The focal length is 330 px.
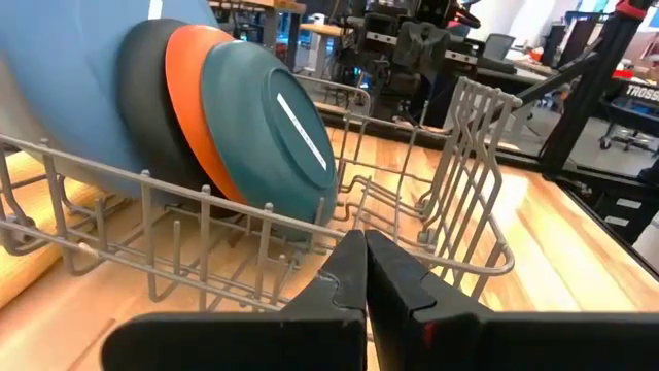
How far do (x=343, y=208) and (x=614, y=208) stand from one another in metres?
0.650

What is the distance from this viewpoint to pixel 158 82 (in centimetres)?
24.8

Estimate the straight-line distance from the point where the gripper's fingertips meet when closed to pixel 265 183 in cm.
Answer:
16.3

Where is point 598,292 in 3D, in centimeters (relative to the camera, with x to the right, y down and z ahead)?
(30.1, 11.6, 37.2)

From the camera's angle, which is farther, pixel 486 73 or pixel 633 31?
pixel 486 73

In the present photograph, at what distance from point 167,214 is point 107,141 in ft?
0.404

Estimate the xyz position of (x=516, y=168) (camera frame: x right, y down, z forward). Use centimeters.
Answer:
(39.0, -4.4, 70.2)

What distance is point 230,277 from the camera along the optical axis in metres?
0.290

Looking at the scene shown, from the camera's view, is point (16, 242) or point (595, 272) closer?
point (16, 242)

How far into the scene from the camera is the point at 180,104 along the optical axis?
24.4cm

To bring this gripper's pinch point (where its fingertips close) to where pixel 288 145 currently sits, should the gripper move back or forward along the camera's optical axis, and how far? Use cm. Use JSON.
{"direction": "forward", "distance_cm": 16.6}

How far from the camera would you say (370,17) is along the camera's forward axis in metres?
0.492

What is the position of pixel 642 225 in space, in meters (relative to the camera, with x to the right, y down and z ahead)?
(0.666, 0.077, 0.709)

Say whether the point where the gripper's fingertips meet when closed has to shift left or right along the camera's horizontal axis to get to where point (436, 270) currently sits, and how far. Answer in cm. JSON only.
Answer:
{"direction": "right", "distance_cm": 9.6}

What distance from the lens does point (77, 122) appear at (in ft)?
0.738

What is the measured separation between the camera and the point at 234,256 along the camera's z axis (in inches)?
12.43

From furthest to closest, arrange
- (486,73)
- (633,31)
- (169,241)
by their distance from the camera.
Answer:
(486,73) → (633,31) → (169,241)

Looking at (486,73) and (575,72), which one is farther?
(486,73)

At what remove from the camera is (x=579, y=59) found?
1.988ft

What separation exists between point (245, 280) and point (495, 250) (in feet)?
0.660

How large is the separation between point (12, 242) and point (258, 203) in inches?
6.87

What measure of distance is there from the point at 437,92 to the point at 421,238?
95.8 cm

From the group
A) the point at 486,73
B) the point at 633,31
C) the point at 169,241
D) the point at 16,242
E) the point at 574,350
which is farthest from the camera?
the point at 486,73

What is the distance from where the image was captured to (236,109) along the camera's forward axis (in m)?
0.251

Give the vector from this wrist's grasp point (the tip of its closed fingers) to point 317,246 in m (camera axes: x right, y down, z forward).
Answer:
(-0.025, 0.039, 0.228)

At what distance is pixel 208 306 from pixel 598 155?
4825mm

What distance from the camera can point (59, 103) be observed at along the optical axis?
8.58 inches
